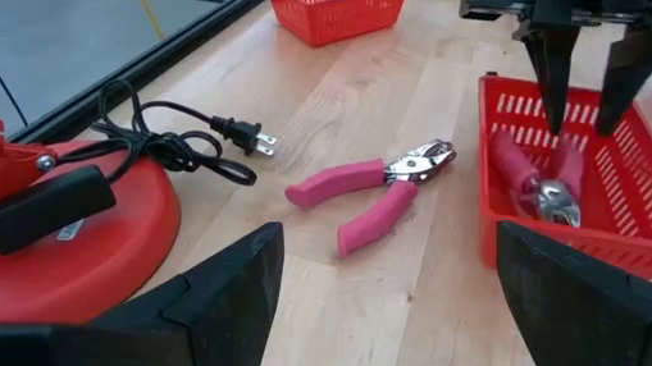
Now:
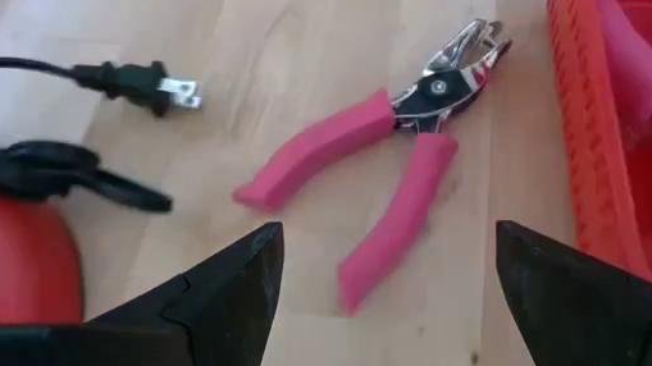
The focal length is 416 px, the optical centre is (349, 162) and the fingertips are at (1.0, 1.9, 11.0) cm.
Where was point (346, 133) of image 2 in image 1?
[355, 172]
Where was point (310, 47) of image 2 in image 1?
[342, 140]
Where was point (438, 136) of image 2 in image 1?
[406, 182]
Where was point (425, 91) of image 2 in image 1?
[404, 164]
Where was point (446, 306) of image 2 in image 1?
[397, 270]
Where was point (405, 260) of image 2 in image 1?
[377, 244]
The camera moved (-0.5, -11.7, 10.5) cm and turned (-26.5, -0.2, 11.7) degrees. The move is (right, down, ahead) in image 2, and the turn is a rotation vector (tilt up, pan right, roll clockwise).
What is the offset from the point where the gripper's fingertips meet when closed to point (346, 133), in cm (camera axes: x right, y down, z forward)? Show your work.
Match in image 1: (355, 172)
Lens distortion: small
Without the rotation = (355, 172) rotated by (26.5, 0.2, -11.7) degrees = (338, -33)
Parallax in y = -33 - 133 = -166 px
Pixels from centre = -33 - 162 = -195 px
Depth = (focal length * move down - pixels from centre * move ahead) / parallax = (416 * (-11.7) - (-195) * 10.5) / (-166) = (-4867.2 - (-2047.5)) / (-166) = -2819.7 / (-166) = 17.0 cm
Right of the camera = (x - centre x) * depth / focal length = (346 - 349) * 17.0 / 416 = -0.1 cm
Down from the camera = (y - centre y) * depth / focal length = (133 - 162) * 17.0 / 416 = -1.2 cm
Offset = (right, down, depth) - fingertips = (-0.1, -1.2, 17.0) - (1.0, 1.9, 11.0) = (-1.1, -3.1, 6.0) cm
Is that point where the fingertips would close? no
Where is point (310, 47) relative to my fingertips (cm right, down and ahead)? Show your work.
Match in image 1: (342, 140)
Lens distortion: small
Without the rotation = (342, 140) rotated by (26.5, 0.2, -11.7) degrees = (316, -70)
Parallax in y = -70 - 47 = -117 px
Pixels from centre = -70 - 162 = -232 px
Depth = (focal length * move down - pixels from centre * move ahead) / parallax = (416 * (-11.7) - (-232) * 10.5) / (-117) = (-4867.2 - (-2436)) / (-117) = -2431.2 / (-117) = 20.8 cm
Right of the camera = (x - centre x) * depth / focal length = (310 - 349) * 20.8 / 416 = -2.0 cm
Down from the camera = (y - centre y) * depth / focal length = (47 - 162) * 20.8 / 416 = -5.8 cm
Offset = (right, down, depth) - fingertips = (-2.0, -5.8, 20.8) - (1.0, 1.9, 11.0) = (-3.0, -7.7, 9.8) cm
Is that point where the fingertips would close? no
